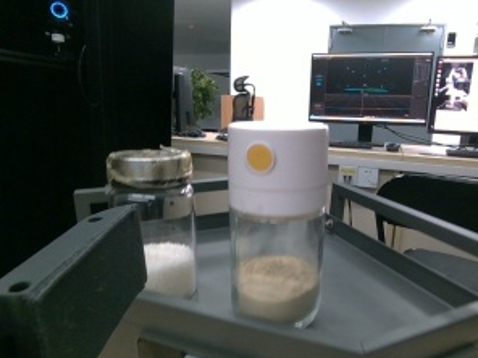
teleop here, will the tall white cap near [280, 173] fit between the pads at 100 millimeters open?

yep

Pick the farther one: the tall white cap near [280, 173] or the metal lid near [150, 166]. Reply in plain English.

The metal lid.

